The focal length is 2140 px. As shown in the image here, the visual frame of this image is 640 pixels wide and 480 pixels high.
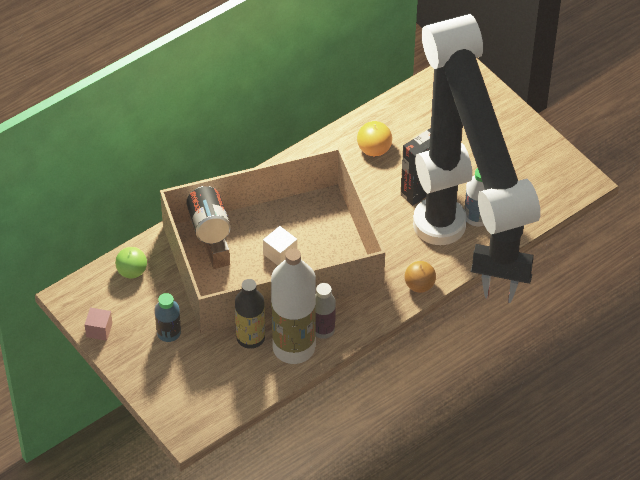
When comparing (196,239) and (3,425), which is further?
(3,425)

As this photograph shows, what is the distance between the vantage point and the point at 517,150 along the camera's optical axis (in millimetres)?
4741

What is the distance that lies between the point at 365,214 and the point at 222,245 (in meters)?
0.308

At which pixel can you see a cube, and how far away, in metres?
(278,245), 4.504 metres

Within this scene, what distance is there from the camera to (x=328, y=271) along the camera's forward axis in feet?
14.435

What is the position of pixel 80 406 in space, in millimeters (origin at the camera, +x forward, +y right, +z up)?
(5259, -589, -409)

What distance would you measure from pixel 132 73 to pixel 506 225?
0.931 m

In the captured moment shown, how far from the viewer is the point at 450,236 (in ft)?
14.937

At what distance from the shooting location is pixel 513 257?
419.2 cm

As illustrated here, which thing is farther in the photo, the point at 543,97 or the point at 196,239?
the point at 543,97

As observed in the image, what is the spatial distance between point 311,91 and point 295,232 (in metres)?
0.526

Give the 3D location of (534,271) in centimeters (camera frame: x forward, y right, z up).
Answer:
(564.5, 56.6, -8.3)

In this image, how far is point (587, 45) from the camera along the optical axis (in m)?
6.149

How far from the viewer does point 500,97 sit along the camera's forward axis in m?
4.838

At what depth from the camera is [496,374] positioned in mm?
5441

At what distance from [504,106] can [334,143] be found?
0.400 m

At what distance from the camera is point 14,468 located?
5.262 meters

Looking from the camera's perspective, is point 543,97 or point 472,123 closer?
point 472,123
